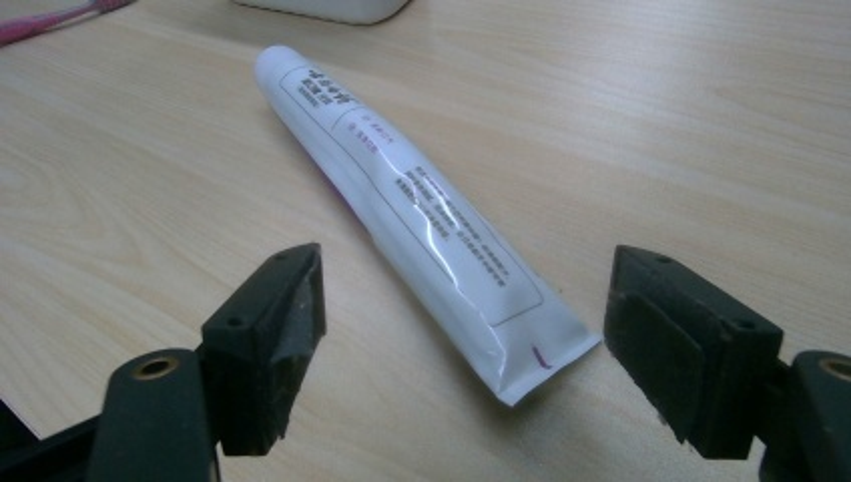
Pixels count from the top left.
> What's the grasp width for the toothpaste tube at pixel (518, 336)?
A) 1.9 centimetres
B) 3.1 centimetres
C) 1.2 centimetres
B)
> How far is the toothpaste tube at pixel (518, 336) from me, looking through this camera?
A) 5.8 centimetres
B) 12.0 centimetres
B)
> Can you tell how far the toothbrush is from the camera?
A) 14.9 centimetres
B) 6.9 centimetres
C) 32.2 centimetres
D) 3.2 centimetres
C)
